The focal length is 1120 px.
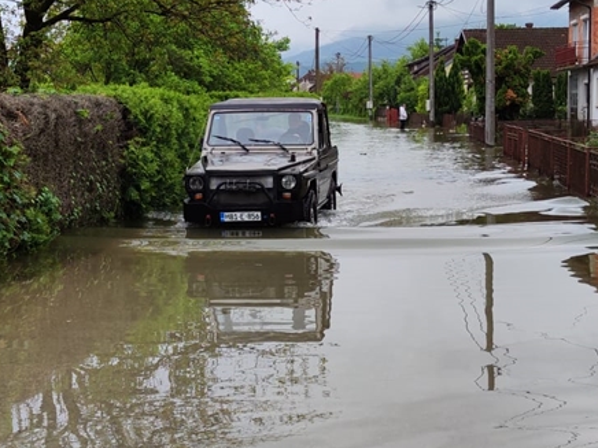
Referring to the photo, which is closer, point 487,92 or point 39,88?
point 39,88

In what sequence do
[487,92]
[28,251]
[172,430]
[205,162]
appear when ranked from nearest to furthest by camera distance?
[172,430] < [28,251] < [205,162] < [487,92]

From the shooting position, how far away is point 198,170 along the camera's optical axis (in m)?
15.4

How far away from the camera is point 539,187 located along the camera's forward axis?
77.1 ft

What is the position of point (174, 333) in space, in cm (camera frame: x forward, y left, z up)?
(855, 95, -84)

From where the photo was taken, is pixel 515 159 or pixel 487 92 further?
pixel 487 92

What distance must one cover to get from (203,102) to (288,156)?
1023 centimetres

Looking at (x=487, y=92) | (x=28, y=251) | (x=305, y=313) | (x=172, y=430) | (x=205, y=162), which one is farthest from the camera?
(x=487, y=92)

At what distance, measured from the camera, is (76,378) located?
711 centimetres

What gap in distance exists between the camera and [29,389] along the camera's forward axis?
6823 millimetres

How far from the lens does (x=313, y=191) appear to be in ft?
52.4

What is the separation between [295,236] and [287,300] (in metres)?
4.73

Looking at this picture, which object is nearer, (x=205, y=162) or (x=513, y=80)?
(x=205, y=162)

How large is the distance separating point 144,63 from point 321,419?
21.7m

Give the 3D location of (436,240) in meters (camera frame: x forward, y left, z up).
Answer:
(14.20, -1.74, -0.21)

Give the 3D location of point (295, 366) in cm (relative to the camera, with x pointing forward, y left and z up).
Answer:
(748, 2, -95)

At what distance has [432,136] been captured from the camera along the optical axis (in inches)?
2103

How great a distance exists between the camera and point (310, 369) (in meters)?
7.39

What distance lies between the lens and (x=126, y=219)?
58.3 feet

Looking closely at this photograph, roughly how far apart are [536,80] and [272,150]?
39.7 m

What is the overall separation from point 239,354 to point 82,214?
26.6ft

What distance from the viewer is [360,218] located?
1782 cm

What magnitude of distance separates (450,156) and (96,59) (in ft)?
44.7
